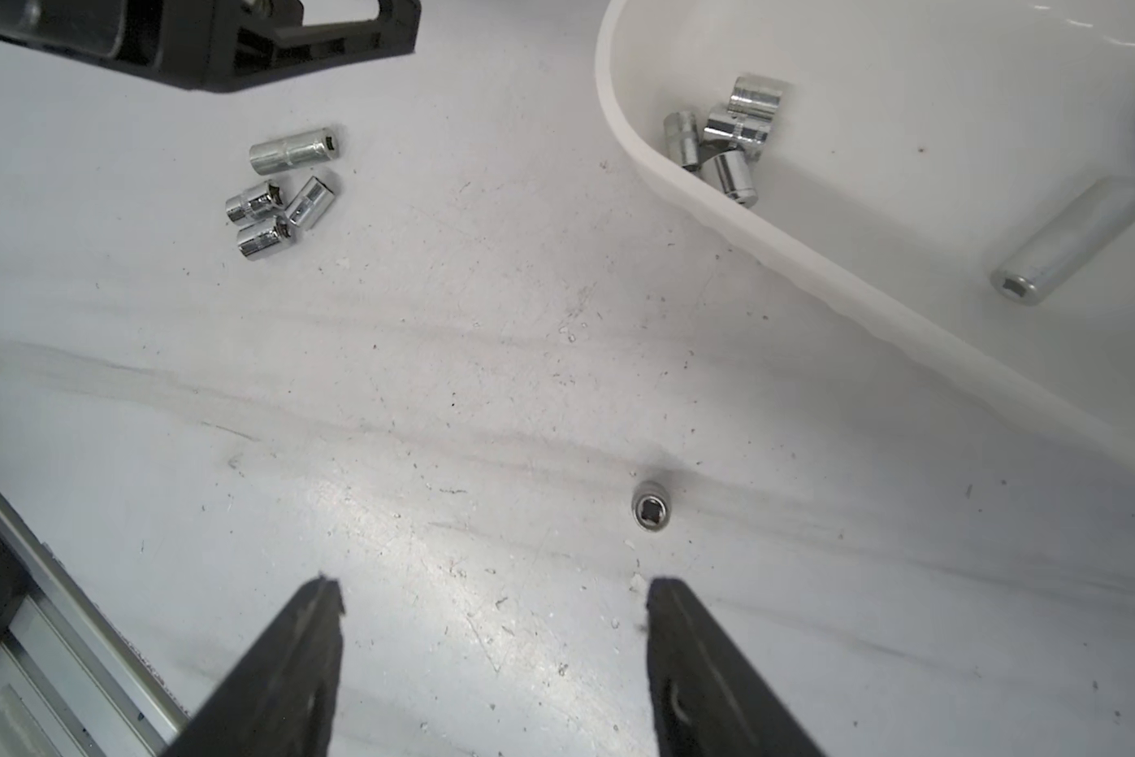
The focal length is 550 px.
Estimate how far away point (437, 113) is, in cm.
29.5
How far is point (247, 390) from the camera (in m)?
0.300
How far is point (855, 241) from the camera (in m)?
0.228
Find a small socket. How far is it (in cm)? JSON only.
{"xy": [257, 201], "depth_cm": 30.5}
